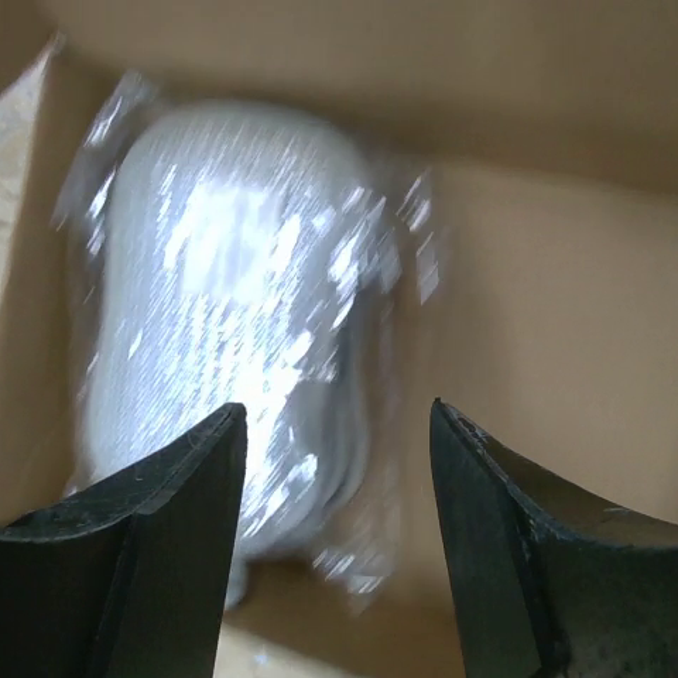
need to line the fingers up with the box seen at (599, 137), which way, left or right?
right

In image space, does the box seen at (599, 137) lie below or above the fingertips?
above

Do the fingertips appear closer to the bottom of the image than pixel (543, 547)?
no

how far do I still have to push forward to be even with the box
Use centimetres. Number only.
8.7

